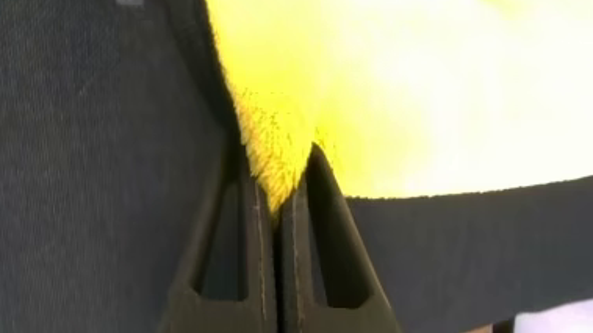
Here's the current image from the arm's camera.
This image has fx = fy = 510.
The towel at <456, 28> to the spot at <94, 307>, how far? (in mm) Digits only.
201
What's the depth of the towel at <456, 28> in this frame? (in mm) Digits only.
232
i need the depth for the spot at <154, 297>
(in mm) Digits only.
229
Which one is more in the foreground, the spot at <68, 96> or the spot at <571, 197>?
spot at <68, 96>
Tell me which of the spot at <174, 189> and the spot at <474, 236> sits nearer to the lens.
spot at <174, 189>
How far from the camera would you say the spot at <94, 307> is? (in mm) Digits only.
218
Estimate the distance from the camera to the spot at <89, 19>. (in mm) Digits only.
196
